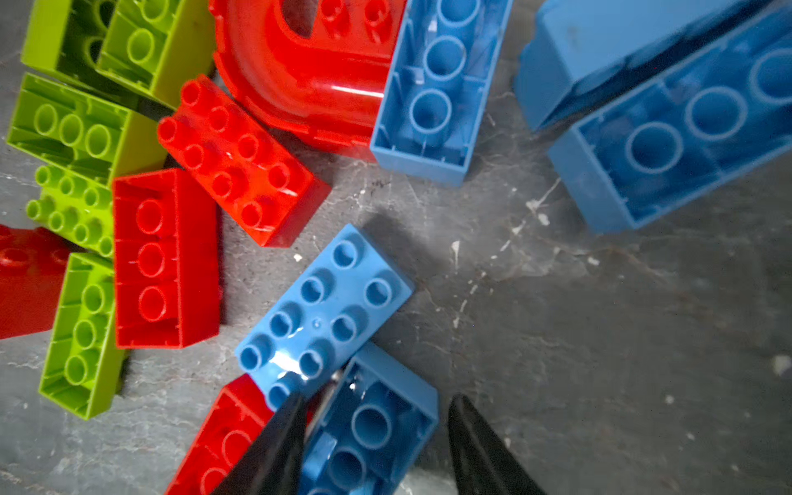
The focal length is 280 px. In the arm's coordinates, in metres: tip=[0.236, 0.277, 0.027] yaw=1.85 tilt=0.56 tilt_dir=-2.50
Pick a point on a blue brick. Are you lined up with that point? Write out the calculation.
Blue brick: pixel (372, 428)
Where the gripper would land: (377, 406)
Offset right in the image ≈ -0.001 m
Offset up in the image ≈ -0.006 m
Image right, in the arm's axes = (cos(yaw), sin(yaw)) = (cos(1.85), sin(1.85)) = (-0.276, 0.961)
Image up, in the arm's axes = (-sin(yaw), cos(yaw)) = (-0.961, -0.276)
Move = offset right * image right + offset up * image up = -0.001 * (-0.276, 0.961) + (-0.006) * (-0.961, -0.276) = (0.006, 0.001) m
Target = tip + move = (0.236, 0.277) + (0.006, 0.001) = (0.242, 0.278) m
Length of the move = sqrt(0.006^2 + 0.001^2) = 0.006 m
Lined up (within 0.02 m)? 0.006 < 0.02, so yes
